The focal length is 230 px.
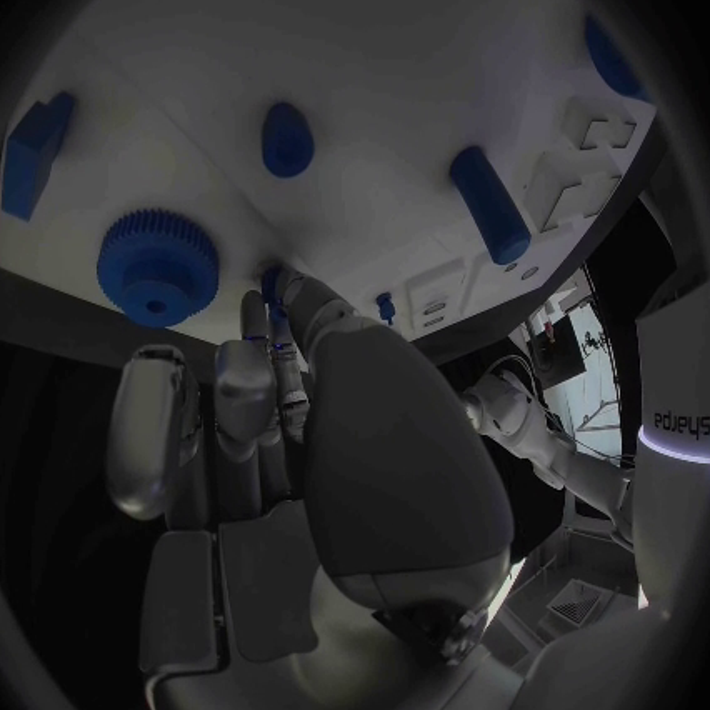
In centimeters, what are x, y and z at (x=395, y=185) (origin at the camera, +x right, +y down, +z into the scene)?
(1.7, -5.5, 8.1)

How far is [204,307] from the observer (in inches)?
4.23

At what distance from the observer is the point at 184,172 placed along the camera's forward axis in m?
0.057

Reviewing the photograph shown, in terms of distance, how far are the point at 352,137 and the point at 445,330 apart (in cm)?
33.8

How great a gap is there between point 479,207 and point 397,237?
0.046 meters

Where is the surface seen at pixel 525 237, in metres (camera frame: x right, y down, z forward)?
(0.061, -0.033, 0.063)

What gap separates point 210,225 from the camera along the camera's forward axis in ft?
0.269

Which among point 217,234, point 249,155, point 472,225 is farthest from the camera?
point 472,225

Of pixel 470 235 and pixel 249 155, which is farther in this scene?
pixel 470 235

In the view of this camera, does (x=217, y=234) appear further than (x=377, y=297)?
No

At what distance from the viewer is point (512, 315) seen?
41.4 centimetres

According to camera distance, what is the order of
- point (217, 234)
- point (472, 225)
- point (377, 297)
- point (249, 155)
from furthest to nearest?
point (377, 297) → point (472, 225) → point (217, 234) → point (249, 155)

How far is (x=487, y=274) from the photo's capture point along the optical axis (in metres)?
0.192

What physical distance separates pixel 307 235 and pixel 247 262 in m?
0.042

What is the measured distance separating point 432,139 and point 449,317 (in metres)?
0.234

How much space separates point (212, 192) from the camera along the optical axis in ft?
0.229

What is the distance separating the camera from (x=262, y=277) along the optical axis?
124 mm

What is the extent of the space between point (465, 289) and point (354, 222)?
170 mm

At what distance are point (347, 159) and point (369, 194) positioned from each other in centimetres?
1.8

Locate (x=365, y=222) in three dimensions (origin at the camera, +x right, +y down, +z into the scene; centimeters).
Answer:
(0.6, -4.8, 9.5)

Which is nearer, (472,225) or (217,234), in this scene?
(217,234)

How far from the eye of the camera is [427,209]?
0.315 ft

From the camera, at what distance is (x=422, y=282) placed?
18.0 centimetres
